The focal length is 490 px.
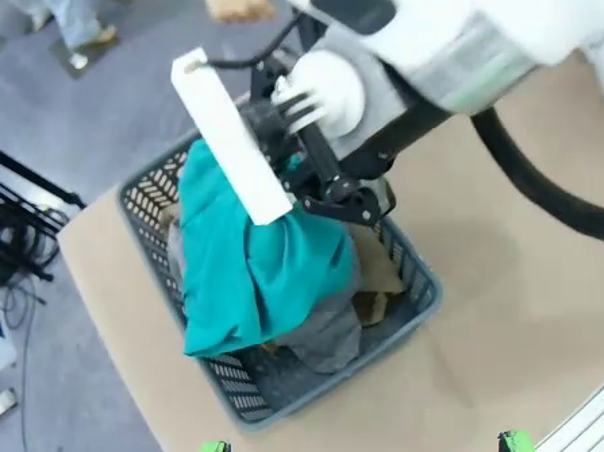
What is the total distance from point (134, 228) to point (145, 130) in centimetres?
143.6

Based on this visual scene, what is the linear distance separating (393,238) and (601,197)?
311 millimetres

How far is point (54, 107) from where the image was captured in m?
1.979

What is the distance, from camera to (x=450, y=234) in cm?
56.5

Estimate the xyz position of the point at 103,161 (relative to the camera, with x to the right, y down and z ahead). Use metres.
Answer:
(-0.777, -0.259, 1.807)

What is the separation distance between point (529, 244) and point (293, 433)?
1.158 feet

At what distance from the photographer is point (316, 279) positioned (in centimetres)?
34.6

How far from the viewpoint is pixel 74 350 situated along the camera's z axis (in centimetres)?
154.7

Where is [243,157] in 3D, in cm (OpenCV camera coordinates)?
(-2.3, -2.7, 19.2)

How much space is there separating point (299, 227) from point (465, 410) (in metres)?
0.309

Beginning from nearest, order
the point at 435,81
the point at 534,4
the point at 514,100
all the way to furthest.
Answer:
the point at 534,4, the point at 435,81, the point at 514,100

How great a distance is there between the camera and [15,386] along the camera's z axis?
153.7cm

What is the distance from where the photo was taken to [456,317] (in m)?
0.529

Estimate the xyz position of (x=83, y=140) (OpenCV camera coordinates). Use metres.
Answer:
(-0.900, -0.356, 1.867)

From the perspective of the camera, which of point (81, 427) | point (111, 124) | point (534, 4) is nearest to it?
point (534, 4)

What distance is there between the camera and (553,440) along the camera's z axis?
573 millimetres

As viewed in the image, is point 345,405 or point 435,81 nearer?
point 435,81

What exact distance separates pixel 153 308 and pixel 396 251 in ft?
1.043

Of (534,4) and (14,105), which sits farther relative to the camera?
(14,105)

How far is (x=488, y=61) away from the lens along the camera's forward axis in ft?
0.591

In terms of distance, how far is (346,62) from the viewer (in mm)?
202

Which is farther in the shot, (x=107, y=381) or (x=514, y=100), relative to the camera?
(x=107, y=381)
